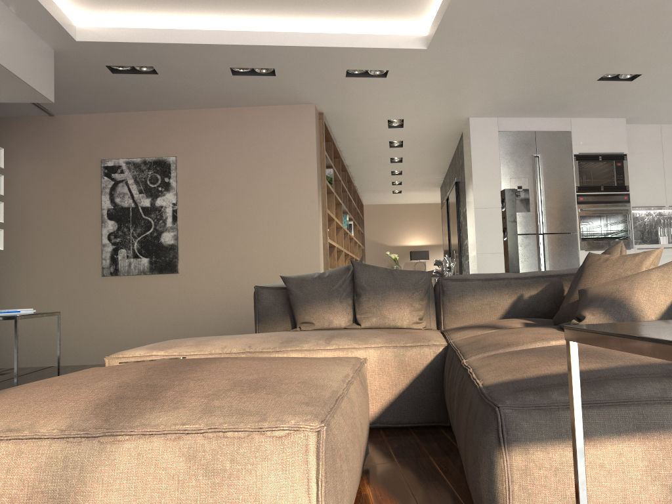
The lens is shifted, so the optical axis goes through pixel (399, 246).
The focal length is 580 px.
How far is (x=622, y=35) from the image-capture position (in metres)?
4.47

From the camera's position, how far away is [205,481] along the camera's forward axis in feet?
3.64

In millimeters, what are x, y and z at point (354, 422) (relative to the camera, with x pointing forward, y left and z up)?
(1538, 120, -471)

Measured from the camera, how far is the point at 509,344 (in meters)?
2.01

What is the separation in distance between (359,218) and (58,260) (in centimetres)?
645

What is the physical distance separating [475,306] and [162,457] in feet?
7.59

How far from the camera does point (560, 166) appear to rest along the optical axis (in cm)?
663

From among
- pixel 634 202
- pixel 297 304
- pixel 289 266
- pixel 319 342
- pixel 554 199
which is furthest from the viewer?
pixel 634 202

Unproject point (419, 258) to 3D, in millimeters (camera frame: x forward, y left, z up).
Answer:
(12747, -445, -264)

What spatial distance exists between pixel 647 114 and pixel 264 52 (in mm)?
4494

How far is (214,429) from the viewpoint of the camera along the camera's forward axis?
3.71 feet

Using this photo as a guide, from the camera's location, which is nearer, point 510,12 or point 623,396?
point 623,396

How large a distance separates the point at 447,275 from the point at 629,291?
209 cm

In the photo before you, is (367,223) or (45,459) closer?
(45,459)

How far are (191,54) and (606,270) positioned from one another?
361 centimetres

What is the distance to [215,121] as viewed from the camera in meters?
5.80

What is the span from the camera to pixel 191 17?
4.27m

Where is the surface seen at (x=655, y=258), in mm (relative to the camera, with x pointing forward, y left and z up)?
(2271, -1006, -47)

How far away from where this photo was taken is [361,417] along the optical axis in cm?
169

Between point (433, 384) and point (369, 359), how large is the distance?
0.30m

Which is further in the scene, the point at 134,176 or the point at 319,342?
the point at 134,176

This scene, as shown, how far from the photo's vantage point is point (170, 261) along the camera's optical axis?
5678 millimetres

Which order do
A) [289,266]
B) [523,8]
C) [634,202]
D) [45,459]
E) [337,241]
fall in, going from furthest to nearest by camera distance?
1. [337,241]
2. [634,202]
3. [289,266]
4. [523,8]
5. [45,459]
